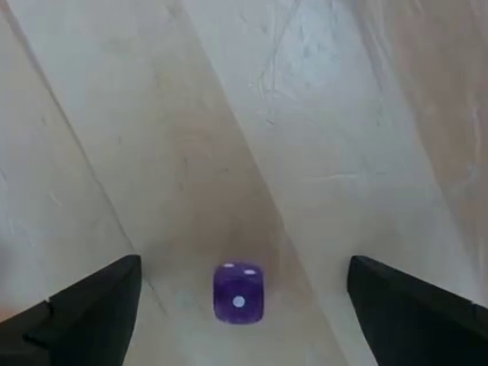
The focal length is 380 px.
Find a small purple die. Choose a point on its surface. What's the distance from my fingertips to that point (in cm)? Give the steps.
Where the fingertips would meet: at (247, 269), depth ≈ 10.9 cm
Small purple die: at (238, 292), depth ≈ 9.8 cm
Forward = object depth - fingertip depth = 9.8 - 10.9 = -1.1 cm
Right of the fingertips ≈ -0.3 cm
Down from the fingertips ≈ 0.4 cm
Straight-line distance = √(forward² + right² + down²) = √((-1.1)² + (-0.3)² + 0.4²) = 1.2 cm
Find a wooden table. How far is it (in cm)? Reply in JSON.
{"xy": [326, 135], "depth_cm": 10.3}
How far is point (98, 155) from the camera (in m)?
0.108
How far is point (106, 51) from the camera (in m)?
0.103
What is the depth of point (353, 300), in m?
0.105
